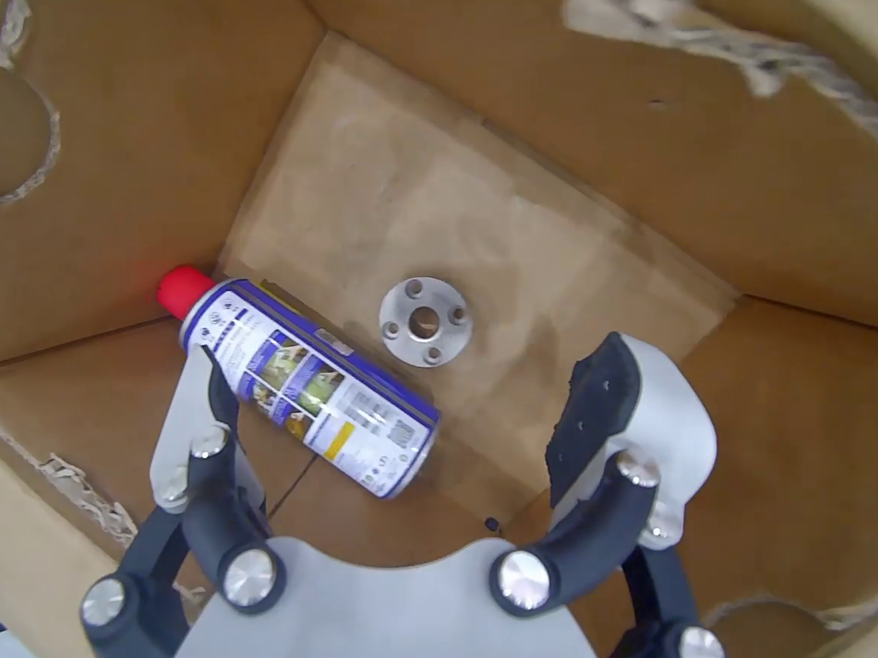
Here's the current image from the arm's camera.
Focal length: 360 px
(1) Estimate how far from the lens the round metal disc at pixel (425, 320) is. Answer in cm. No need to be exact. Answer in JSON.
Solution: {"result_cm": 22}
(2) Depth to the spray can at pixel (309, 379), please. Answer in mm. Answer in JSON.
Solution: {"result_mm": 203}
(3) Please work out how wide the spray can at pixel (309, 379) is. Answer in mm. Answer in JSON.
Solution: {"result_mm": 60}
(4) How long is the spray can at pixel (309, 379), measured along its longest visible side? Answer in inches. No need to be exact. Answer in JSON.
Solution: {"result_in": 8}
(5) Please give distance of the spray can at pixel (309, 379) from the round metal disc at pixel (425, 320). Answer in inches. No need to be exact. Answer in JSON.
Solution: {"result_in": 3}
